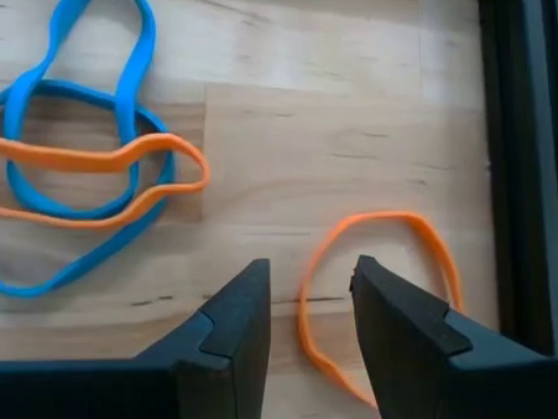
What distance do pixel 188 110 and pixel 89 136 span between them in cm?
2.9

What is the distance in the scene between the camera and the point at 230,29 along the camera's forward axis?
0.415 feet

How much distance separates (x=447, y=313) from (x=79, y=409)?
61 mm

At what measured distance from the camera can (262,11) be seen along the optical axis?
0.129 meters

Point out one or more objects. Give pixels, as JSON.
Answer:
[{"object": "loose orange band", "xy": [420, 249]}]

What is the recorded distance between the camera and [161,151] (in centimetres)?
11.4

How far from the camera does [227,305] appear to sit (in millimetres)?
74

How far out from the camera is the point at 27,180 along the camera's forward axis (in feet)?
0.351

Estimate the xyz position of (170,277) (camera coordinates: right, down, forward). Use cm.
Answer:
(-3.1, 1.9, 11.5)

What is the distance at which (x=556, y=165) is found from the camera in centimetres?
13.2

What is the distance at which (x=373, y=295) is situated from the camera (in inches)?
3.38

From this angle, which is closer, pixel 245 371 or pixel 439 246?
pixel 245 371

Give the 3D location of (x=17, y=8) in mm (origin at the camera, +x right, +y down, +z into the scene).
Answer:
(-75, -58, 113)

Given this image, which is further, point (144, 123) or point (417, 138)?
point (417, 138)

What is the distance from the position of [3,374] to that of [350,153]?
0.113 m

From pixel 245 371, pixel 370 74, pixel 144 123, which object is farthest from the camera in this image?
pixel 370 74

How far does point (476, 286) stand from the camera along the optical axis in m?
0.136

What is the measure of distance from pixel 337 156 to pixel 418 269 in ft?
0.149
